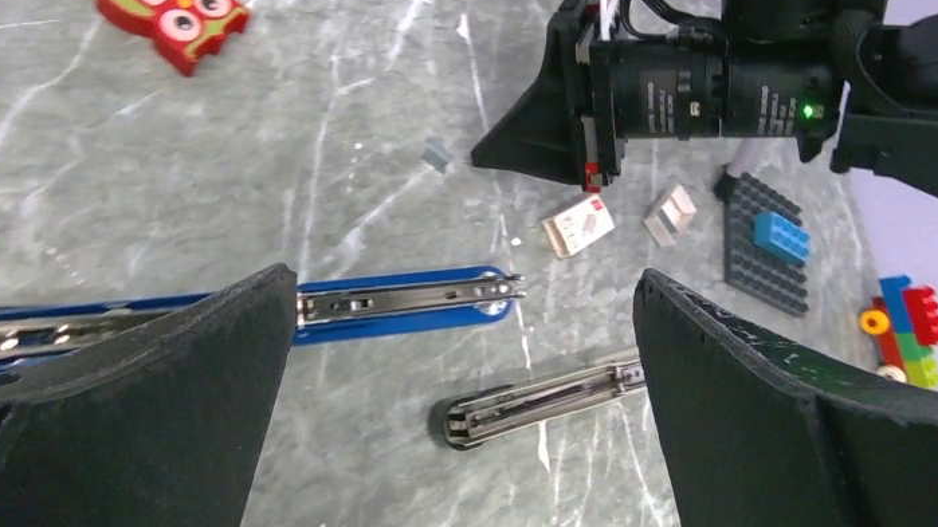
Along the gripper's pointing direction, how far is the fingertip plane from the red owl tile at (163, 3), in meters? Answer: 0.184 meters.
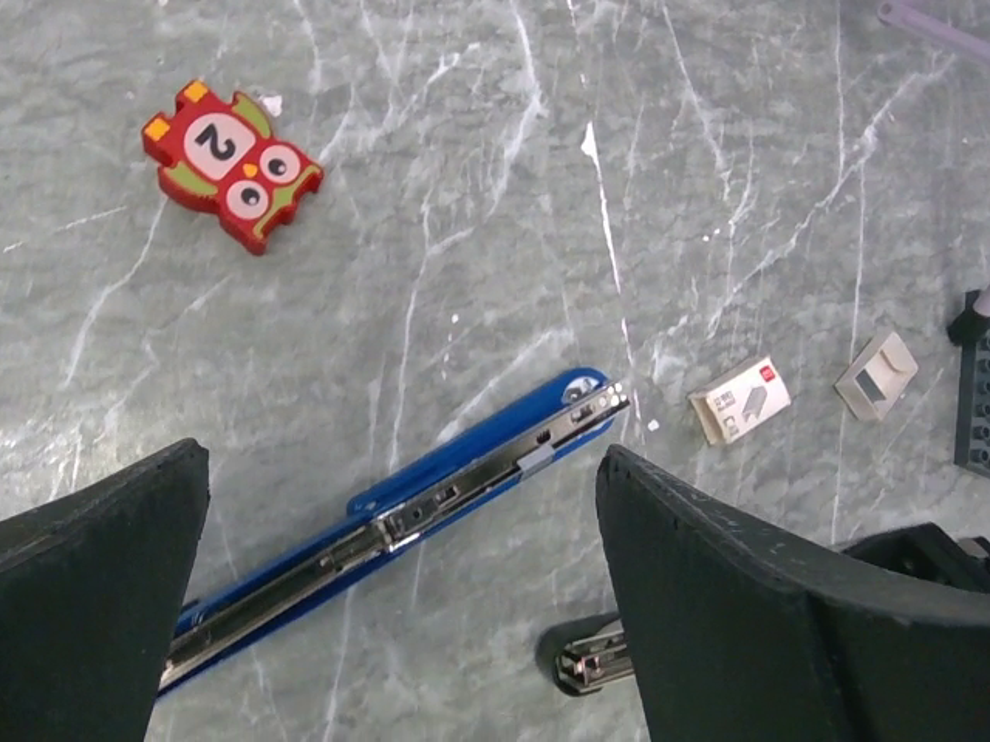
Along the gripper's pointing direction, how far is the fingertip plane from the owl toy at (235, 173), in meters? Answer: 0.172 meters.
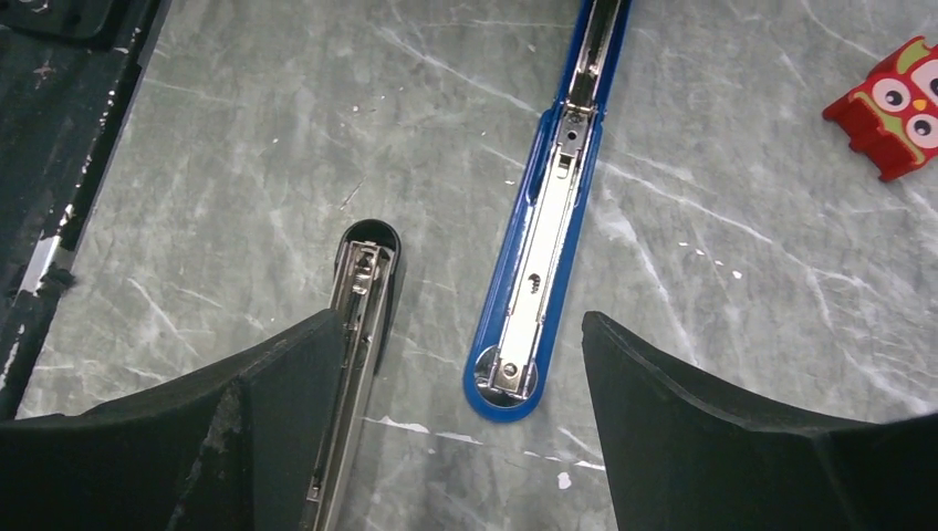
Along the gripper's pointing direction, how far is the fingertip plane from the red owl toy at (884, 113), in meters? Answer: 0.121 meters.
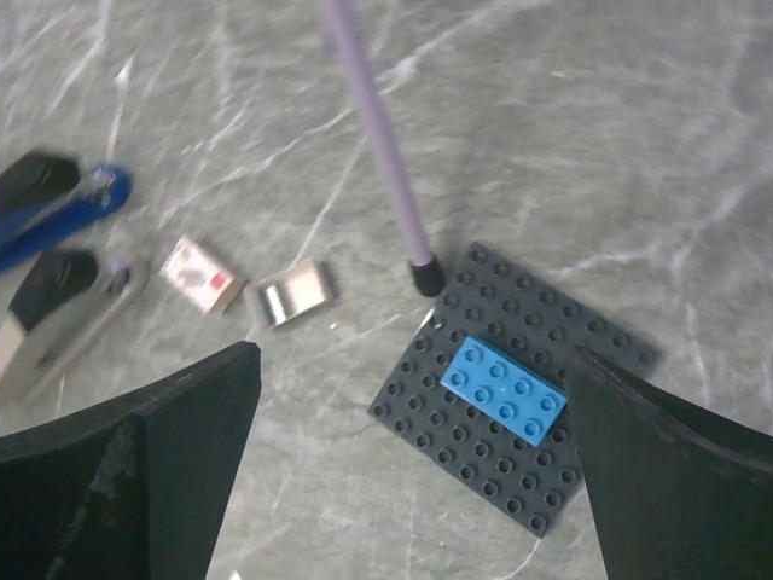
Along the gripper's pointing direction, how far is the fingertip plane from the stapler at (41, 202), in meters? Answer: 0.195 meters.
